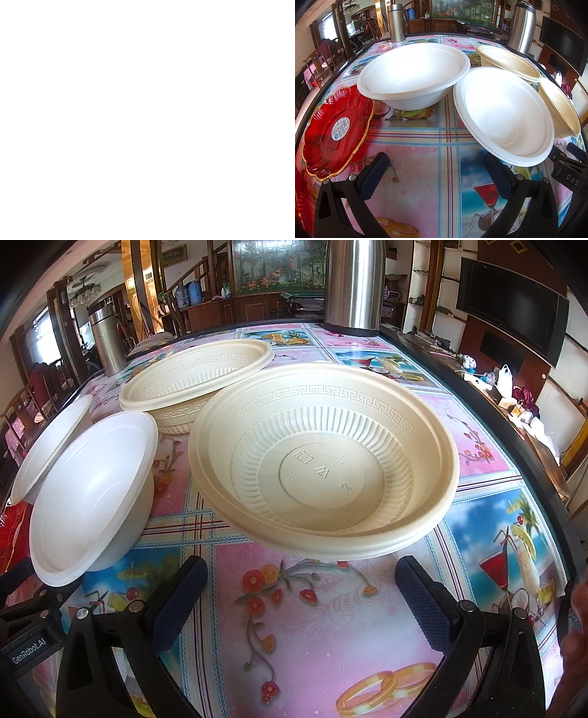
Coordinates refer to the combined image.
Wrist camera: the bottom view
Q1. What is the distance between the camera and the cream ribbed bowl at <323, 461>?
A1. around 0.153m

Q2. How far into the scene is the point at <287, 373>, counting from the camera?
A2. around 0.144m

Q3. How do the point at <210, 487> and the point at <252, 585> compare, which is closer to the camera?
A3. the point at <210, 487>

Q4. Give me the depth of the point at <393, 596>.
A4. around 0.101m

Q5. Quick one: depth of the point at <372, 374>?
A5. around 0.141m

